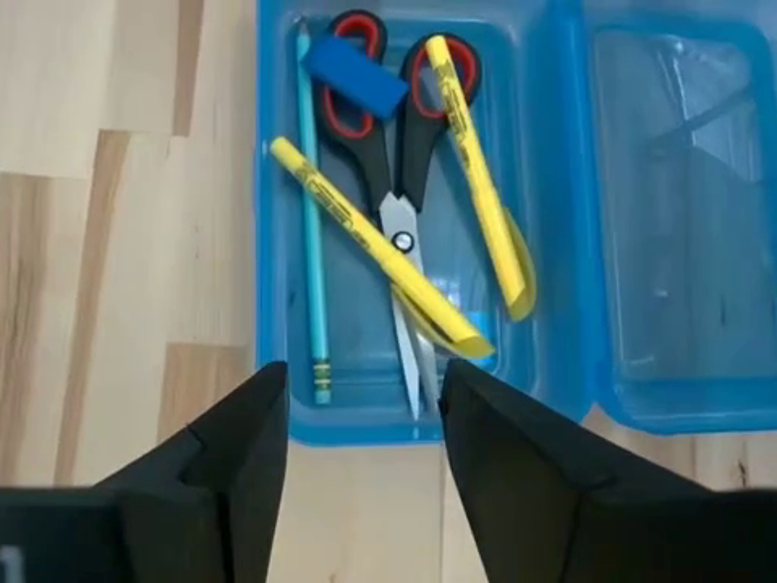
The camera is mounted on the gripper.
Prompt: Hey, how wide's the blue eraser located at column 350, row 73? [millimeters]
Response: 22

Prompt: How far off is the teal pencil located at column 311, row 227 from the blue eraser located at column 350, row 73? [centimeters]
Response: 7.4

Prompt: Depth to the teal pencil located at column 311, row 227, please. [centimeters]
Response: 24.5

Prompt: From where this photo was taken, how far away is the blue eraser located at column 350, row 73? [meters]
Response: 0.244

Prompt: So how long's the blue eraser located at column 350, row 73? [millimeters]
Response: 50

